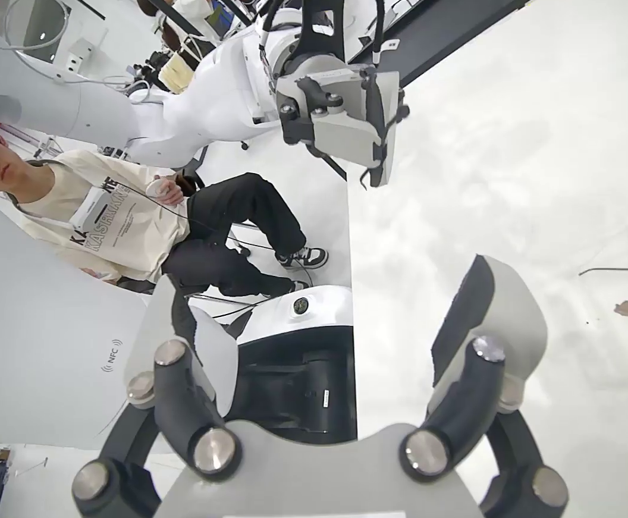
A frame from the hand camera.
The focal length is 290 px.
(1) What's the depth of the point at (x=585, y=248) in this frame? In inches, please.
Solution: Close to 8.3 inches.
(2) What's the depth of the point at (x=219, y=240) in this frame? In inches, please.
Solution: Close to 40.6 inches.
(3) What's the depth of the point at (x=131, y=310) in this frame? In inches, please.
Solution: Close to 15.6 inches.
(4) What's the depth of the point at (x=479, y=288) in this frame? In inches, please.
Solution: Close to 3.3 inches.
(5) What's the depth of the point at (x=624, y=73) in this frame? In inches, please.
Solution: Close to 8.7 inches.
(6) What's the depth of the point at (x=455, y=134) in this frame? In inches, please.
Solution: Close to 13.3 inches.
